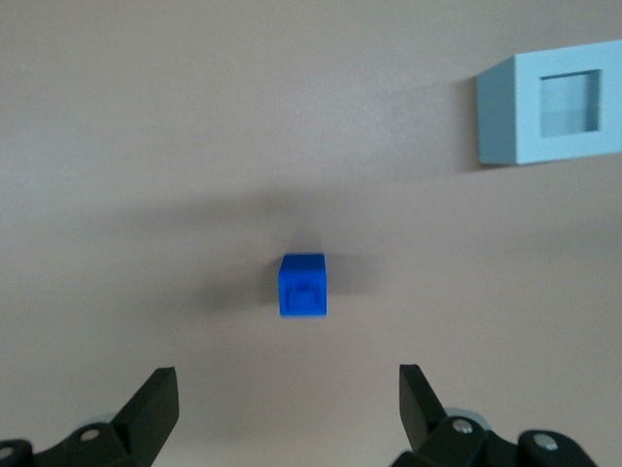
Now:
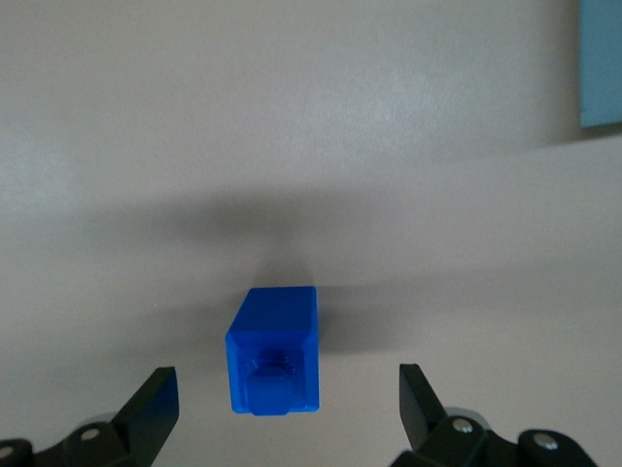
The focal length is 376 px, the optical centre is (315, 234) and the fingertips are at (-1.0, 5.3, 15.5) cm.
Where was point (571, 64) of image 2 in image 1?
[474, 128]
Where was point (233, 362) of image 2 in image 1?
[283, 286]
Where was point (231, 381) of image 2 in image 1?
[280, 297]
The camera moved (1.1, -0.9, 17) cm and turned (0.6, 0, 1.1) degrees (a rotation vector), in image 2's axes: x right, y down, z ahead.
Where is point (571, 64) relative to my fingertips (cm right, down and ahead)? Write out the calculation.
In image 1: (474, 128)
Lens distortion: small
Corrected for the turn = (474, 128) rotated by (-0.6, 0, -1.1) degrees = (472, 129)
Shift in x = 472 − 571 = -99 px
Pixels from centre = 472 − 315 = 157 px
Depth = (focal length × move right − pixels from centre × move ahead) ÷ shift = (376 × 1.1 − 157 × 17) ÷ (-99) = (413.6 − 2669) ÷ (-99) = -2255.4 ÷ (-99) = 22.8 cm
Right of the camera ≈ 15.8 cm
Down from the camera ≈ -10.4 cm
From the fingertips = (right, down, depth) − fingertips = (15.8, -10.4, 22.8) − (-1.0, 5.3, 15.5) = (16.8, -15.7, 7.3) cm
Between the fingers? no
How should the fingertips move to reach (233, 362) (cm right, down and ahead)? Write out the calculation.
In image 1: (283, 286)
Lens distortion: small
Corrected for the turn = (283, 286) rotated by (-0.6, 0, -1.1) degrees = (284, 291)
Shift in y = 291 − 362 = -71 px
Pixels from centre = 291 − 234 = 57 px
Depth = (focal length × move down − pixels from centre × move ahead) ÷ shift = (376 × (-0.9) − 57 × 17) ÷ (-71) = (-338.4 − 969) ÷ (-71) = -1307.4 ÷ (-71) = 18.4 cm
Right of the camera = (x − centre x) × depth ÷ focal length = (233 − 315) × 18.4 ÷ 376 = -4.0 cm
Down from the camera = (y − centre y) × depth ÷ focal length = (362 − 234) × 18.4 ÷ 376 = 6.3 cm
From the fingertips = (right, down, depth) − fingertips = (-4.0, 6.3, 18.4) − (-1.0, 5.3, 15.5) = (-3.0, 1.0, 2.9) cm
Between the fingers? no
